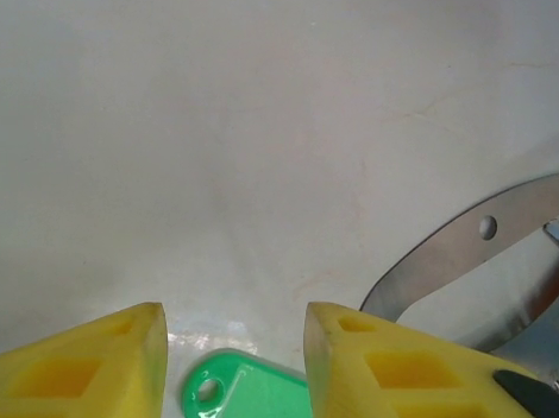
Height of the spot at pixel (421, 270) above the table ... 0 centimeters
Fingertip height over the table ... 2 centimeters
